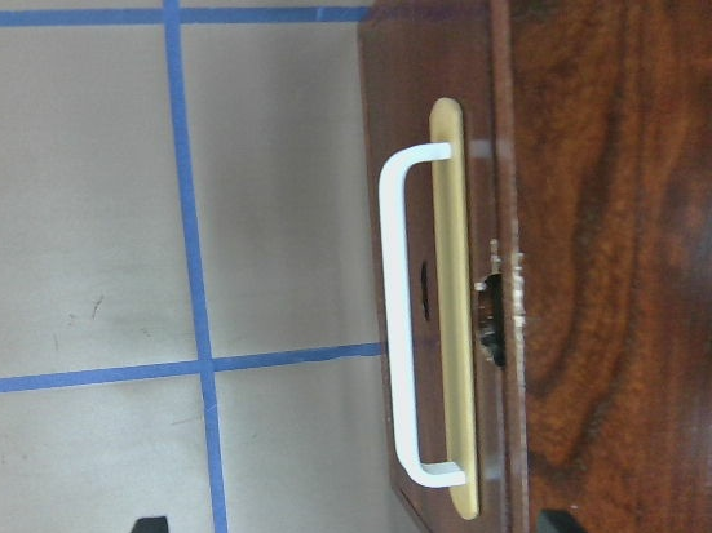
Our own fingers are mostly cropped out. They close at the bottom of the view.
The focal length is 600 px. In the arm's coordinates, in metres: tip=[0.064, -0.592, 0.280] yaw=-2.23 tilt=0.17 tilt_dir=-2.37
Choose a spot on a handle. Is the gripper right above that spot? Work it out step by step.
Handle: at (458, 474)
Going straight down, the gripper lands at: (255, 339)
Gap right in the image ≈ 0.084 m
Gap up in the image ≈ -0.042 m
Image right, in the arm's axes = (cos(yaw), sin(yaw)) = (cos(-2.23), sin(-2.23)) = (-0.612, -0.790)
Image up, in the arm's axes = (-sin(yaw), cos(yaw)) = (0.790, -0.612)
Move = gap right · image right + gap up · image up = 0.084 · (-0.612, -0.790) + (-0.042) · (0.790, -0.612) = (-0.085, -0.041) m
Goal = tip + move = (0.064, -0.592) + (-0.085, -0.041) = (-0.021, -0.633) m
Length of the move = √((-0.085)² + (-0.041)²) = 0.094 m
Lined up (within 0.02 m)? 0.094 ≥ 0.02, so no
